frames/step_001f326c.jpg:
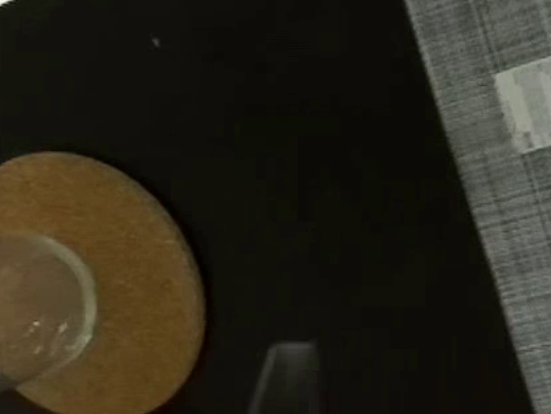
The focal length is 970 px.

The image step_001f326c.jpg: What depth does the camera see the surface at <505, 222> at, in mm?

530 millimeters

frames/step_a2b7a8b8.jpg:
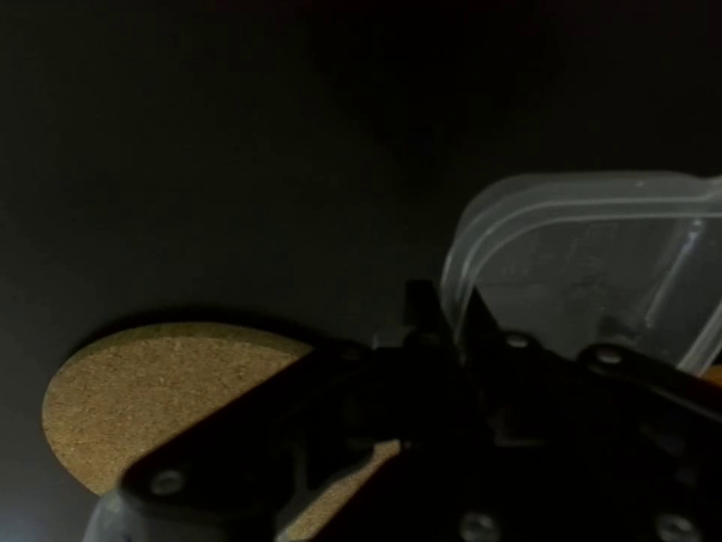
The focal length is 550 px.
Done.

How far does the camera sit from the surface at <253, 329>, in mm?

226 millimeters

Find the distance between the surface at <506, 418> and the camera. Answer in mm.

117 millimeters

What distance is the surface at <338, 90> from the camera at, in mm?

163 millimeters

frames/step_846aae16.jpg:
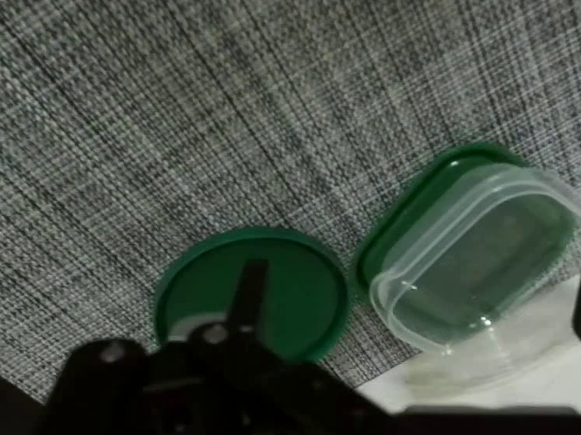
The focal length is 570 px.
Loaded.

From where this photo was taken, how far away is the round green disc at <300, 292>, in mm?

254 millimeters

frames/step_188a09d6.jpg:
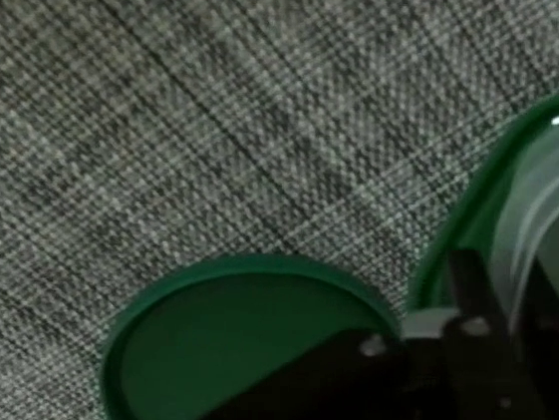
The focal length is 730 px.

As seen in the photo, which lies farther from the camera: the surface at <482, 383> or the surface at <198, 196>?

the surface at <198, 196>

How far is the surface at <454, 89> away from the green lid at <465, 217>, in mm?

35 millimeters

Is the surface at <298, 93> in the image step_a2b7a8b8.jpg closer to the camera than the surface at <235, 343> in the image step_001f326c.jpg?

yes

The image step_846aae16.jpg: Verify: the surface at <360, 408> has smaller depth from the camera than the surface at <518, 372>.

yes

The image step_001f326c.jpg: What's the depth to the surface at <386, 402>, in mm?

590 millimeters

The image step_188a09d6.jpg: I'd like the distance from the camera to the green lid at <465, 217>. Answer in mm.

183 millimeters

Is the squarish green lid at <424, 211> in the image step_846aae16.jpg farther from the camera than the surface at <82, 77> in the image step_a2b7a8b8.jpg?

yes

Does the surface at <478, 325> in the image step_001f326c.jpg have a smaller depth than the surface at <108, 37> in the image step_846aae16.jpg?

no

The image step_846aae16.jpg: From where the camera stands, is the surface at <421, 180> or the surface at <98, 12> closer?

the surface at <98, 12>

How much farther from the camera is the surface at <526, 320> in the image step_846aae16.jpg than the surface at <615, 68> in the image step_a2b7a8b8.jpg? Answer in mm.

126 millimeters

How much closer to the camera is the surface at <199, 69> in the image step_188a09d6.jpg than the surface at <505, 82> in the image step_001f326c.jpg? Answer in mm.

348 millimeters

